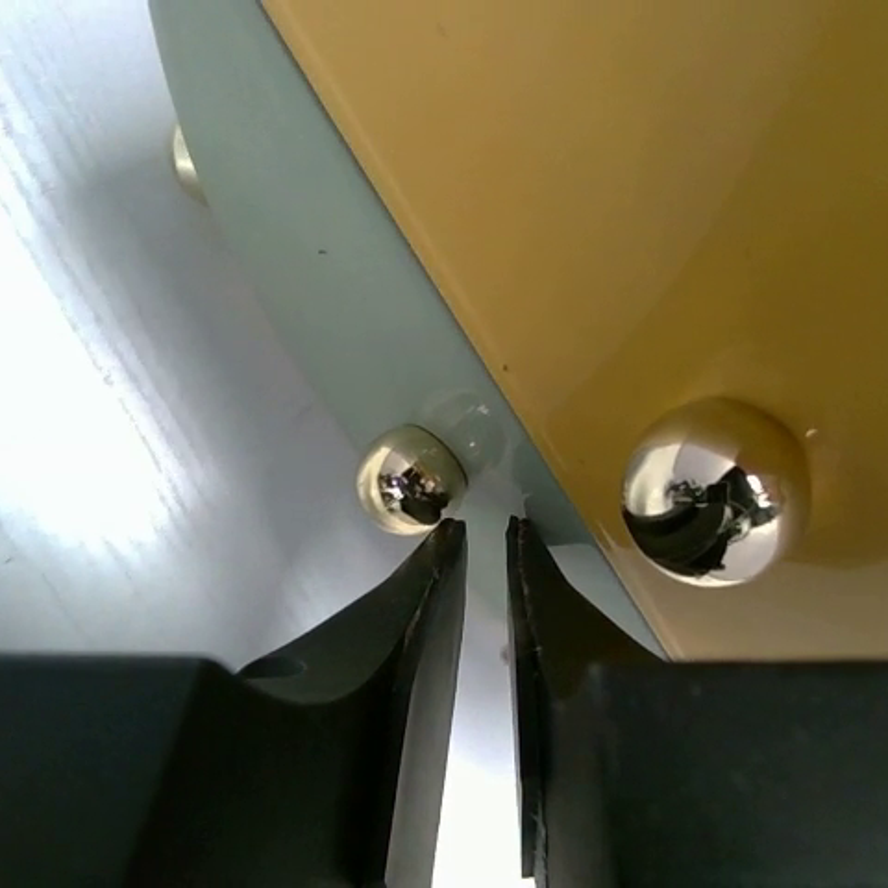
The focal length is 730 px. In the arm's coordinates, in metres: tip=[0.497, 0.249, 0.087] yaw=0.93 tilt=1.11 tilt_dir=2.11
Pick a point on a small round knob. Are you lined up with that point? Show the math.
Small round knob: at (718, 481)
Where the gripper would land, going straight down: (484, 535)
Gap right in the image ~ -0.021 m (as if seen from straight overhead; perspective puts the point's pixel right of the landing spot)
Gap up in the image ~ 0.007 m
Image right, in the arm's axes = (cos(yaw), sin(yaw)) = (cos(0.93), sin(0.93)) = (0.598, 0.802)
Image up, in the arm's axes = (-sin(yaw), cos(yaw)) = (-0.802, 0.598)
Move = gap right * image right + gap up * image up = -0.021 * (0.598, 0.802) + 0.007 * (-0.802, 0.598) = (-0.018, -0.013) m
New position = tip + move = (0.497, 0.249) + (-0.018, -0.013) = (0.479, 0.236) m
Length of the move = sqrt((-0.018)**2 + (-0.013)**2) = 0.022 m
Lined up (within 0.02 m)? 0.022 >= 0.02, so no
